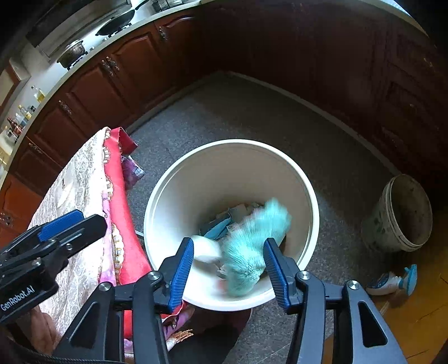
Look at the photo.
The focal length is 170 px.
### Is the white trash bucket at (x=157, y=202) less than 50 cm out from the lens?
yes

### Depth of the spot at (x=169, y=198) from the viewer? (in centimeters) Digits only.
31.3

### The spot at (x=215, y=155) and the spot at (x=158, y=161): which one is nearer to the camera?
spot at (x=215, y=155)

### At what distance from the camera does the spot at (x=184, y=335) appear? (in centimeters) Digits only.
19.0

### Depth of the spot at (x=299, y=161) from the viewer? (in centimeters) Digits only.
77.3

### Give me the direct distance from the spot at (x=299, y=161) to the spot at (x=215, y=155). (in centimeters) Digits only.
60.0

